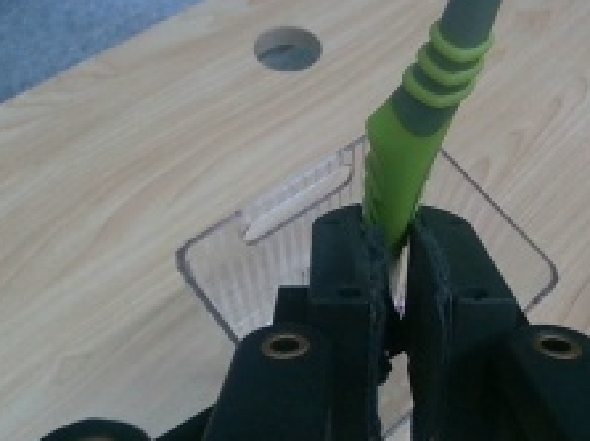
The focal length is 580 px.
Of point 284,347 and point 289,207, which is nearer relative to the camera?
point 284,347

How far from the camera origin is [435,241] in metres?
0.093

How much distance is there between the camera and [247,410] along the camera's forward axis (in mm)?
62

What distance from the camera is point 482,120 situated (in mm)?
387

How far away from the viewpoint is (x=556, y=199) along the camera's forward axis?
1.150 feet

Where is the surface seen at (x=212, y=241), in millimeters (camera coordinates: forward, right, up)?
(204, -28, -8)

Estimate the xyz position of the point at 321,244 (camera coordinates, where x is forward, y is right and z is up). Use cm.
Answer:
(9.6, 0.5, -0.4)

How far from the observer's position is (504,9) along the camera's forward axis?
453 millimetres

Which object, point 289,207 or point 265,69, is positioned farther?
point 265,69

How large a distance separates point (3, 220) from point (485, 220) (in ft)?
0.896

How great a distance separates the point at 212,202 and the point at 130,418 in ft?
0.433

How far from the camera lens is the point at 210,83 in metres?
0.407

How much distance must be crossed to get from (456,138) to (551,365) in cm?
32.9

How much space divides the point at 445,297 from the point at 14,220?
32.3 cm

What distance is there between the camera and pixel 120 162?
0.368 metres

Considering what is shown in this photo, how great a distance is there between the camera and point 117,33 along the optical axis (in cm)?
137.3
